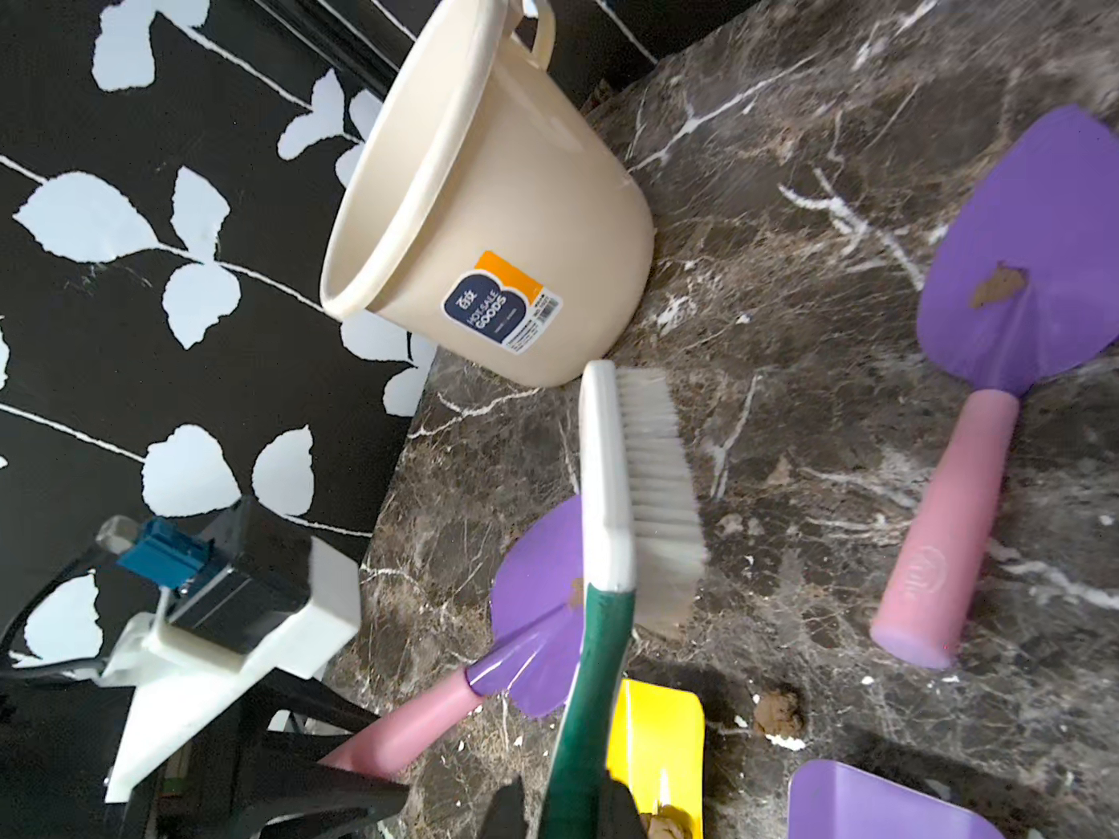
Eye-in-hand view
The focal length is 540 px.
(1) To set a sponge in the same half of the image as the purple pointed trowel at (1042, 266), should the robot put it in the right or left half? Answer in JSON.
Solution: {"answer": "right"}
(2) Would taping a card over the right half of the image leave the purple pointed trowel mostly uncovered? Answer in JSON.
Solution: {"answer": "no"}
